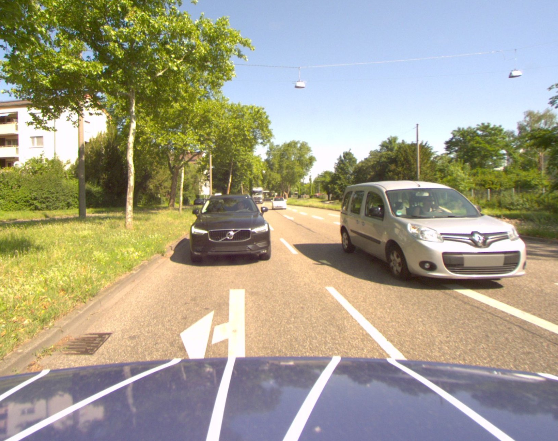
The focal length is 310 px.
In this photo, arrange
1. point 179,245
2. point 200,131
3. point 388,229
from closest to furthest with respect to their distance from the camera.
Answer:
1. point 388,229
2. point 179,245
3. point 200,131

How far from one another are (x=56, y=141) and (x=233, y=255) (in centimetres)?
3657

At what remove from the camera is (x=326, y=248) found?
9.85m

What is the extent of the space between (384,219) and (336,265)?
72.7 inches

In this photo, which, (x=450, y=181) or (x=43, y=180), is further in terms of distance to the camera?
(x=450, y=181)

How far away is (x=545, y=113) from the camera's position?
2200 inches

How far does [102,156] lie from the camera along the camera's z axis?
106ft

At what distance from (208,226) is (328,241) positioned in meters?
5.35

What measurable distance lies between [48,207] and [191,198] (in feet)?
136

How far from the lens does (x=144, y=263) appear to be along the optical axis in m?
6.94

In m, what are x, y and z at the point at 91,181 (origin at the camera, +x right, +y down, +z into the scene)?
(-20.80, -4.30, 31.18)

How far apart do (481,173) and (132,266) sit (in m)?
55.0

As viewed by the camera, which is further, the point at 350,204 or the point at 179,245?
the point at 179,245

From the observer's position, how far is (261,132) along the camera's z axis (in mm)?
28058

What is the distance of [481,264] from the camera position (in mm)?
5200

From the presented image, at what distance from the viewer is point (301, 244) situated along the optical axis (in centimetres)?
1060

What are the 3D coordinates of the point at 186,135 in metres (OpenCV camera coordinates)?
(-6.87, -6.21, 21.64)

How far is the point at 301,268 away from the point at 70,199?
94.9 ft

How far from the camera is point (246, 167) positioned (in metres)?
54.5

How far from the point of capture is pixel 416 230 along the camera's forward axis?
18.8ft

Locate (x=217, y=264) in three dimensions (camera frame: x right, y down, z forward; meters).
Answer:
(-1.58, 1.09, 7.65)

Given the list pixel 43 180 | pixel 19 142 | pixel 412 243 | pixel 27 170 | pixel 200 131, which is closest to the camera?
pixel 412 243

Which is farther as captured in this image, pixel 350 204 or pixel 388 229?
pixel 350 204
